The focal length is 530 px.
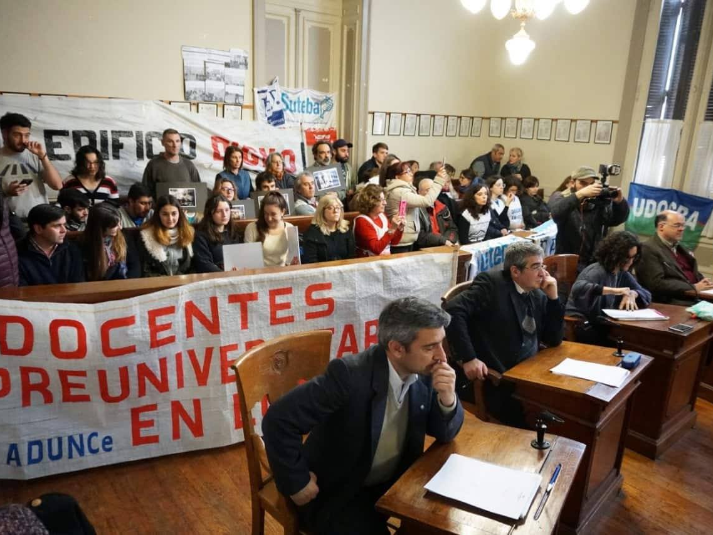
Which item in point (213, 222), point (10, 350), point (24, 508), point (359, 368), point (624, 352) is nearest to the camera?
point (24, 508)

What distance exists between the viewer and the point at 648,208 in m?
7.13

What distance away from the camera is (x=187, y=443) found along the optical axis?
8.91ft

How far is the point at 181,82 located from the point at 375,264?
4.17m

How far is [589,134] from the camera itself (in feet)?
25.7

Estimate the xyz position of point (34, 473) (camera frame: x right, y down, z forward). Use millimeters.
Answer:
(-1477, 942, 2424)

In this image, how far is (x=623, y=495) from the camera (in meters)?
2.80

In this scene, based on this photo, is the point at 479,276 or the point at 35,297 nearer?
the point at 35,297

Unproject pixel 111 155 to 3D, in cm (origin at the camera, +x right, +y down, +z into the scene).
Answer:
(-249, -114, 540)

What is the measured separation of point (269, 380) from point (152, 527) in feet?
2.95

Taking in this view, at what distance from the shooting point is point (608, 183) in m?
7.47

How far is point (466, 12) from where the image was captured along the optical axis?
27.8ft

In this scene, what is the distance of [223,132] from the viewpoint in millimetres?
6062

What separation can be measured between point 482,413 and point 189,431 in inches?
58.6

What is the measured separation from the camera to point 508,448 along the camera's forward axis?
5.93ft

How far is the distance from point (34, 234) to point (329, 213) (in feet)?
6.00

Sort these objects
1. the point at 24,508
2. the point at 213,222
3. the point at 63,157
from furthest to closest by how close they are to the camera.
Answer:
the point at 63,157, the point at 213,222, the point at 24,508

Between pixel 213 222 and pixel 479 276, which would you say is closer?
pixel 479 276

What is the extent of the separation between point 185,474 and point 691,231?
21.6 feet

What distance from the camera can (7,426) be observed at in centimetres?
233

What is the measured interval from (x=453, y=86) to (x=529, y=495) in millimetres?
8114

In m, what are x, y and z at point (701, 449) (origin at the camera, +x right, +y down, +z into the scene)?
(2.13, 1.12, 3.32)

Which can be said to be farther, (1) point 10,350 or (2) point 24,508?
(1) point 10,350
